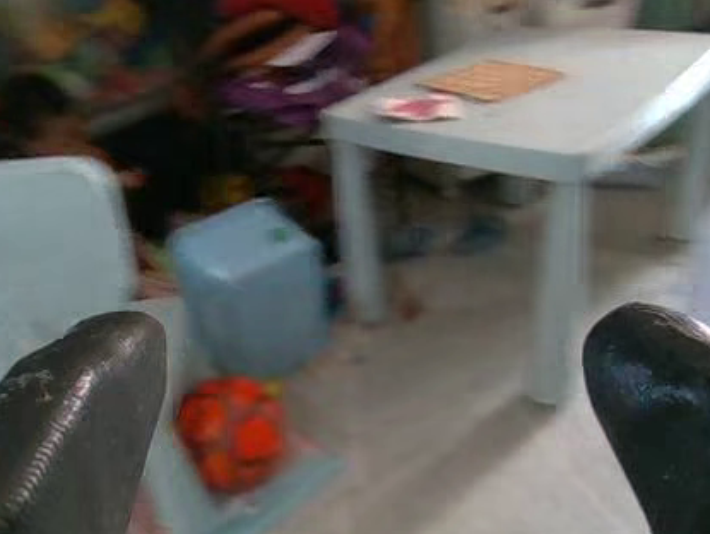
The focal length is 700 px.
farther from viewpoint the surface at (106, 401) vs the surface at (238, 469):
the surface at (238, 469)
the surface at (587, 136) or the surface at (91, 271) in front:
the surface at (91, 271)
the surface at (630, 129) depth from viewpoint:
107.9 centimeters
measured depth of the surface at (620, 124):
107.6 centimeters
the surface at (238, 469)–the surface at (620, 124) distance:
77.9 centimeters
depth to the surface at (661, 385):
8.2 centimeters
